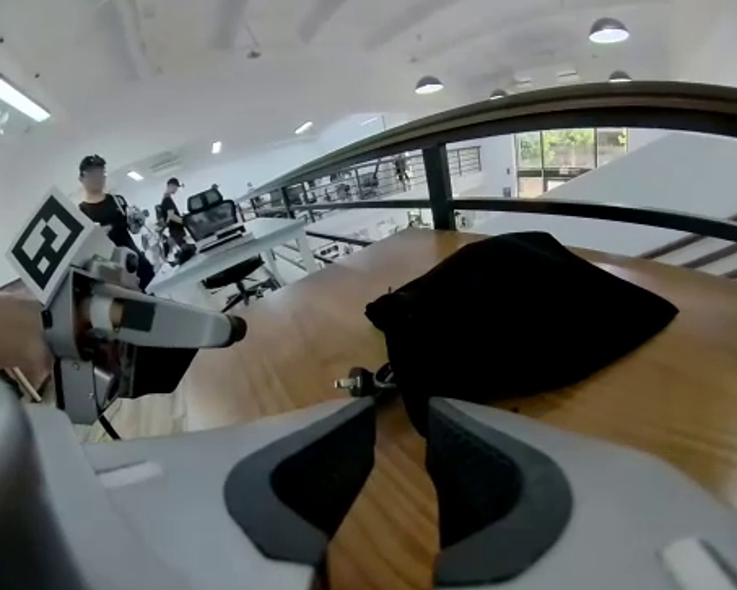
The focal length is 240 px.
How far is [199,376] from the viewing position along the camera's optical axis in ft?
1.148

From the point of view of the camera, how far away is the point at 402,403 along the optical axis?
0.231 metres

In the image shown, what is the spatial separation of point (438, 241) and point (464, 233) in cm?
7.0

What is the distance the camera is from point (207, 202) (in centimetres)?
229.3

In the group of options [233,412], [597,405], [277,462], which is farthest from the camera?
[233,412]

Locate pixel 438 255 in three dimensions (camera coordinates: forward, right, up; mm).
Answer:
(495, 144, 81)

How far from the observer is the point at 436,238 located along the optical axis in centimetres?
59.1

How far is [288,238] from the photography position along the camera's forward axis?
51.22 inches

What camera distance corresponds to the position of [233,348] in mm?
392

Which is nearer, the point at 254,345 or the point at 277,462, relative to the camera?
the point at 277,462

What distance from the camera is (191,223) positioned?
7.453ft

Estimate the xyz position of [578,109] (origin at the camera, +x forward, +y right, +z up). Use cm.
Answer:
(29.3, 38.6, 35.1)

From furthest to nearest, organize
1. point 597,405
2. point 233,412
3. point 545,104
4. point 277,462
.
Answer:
point 545,104
point 233,412
point 597,405
point 277,462

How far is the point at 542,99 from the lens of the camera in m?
0.334

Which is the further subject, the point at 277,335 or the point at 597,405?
the point at 277,335

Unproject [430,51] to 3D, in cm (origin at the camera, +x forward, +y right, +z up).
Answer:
(351.2, 106.6, 483.2)

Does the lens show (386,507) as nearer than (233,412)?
Yes

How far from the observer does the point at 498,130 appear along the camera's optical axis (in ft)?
1.469

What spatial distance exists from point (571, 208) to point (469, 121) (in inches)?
12.56

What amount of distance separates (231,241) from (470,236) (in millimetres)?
1188

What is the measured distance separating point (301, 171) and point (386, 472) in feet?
4.859

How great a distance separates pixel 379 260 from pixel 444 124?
401 millimetres

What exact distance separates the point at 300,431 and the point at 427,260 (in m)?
0.454
